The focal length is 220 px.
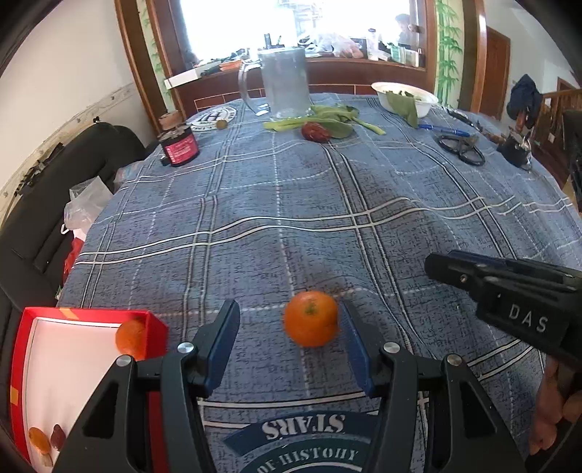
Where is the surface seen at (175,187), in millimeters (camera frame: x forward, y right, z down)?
(280, -159, -83)

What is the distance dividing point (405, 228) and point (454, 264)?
7.6 centimetres

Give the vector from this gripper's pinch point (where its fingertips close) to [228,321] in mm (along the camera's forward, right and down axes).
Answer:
(-34, -27, 0)

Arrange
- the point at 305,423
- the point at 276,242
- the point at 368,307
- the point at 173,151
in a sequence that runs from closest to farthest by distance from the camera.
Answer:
the point at 305,423 < the point at 368,307 < the point at 276,242 < the point at 173,151

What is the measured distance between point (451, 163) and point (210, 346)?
32.2 centimetres

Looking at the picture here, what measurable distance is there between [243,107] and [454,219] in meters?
0.498

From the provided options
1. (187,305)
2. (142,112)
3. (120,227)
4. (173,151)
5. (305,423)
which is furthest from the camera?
(142,112)

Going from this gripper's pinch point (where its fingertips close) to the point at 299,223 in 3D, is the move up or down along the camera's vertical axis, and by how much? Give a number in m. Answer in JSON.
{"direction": "up", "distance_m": 0.055}

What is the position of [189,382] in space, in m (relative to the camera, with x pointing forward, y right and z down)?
(0.062, -0.034, 0.047)

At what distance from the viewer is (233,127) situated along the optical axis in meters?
0.394

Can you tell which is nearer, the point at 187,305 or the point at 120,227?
the point at 187,305

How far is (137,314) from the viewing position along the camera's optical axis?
132mm

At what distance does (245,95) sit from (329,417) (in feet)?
1.417

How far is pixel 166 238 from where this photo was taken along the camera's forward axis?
21.6cm

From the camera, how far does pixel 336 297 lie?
5.93 inches

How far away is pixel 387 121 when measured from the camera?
349 millimetres

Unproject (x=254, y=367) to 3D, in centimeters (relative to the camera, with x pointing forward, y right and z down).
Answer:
(13.1, -2.3, 7.9)

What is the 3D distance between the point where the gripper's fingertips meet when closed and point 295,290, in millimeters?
35

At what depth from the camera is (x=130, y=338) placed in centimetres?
11.9

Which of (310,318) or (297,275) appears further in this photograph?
(297,275)

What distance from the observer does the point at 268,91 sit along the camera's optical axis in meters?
0.325

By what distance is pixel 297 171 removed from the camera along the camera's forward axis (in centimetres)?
26.0

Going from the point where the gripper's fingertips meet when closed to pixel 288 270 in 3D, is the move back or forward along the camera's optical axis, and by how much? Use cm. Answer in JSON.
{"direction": "forward", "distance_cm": 4.5}

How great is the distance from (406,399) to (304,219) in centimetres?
17.7

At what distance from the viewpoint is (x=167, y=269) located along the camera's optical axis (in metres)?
0.191

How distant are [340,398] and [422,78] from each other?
3.376 ft

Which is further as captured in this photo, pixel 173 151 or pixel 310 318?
pixel 173 151
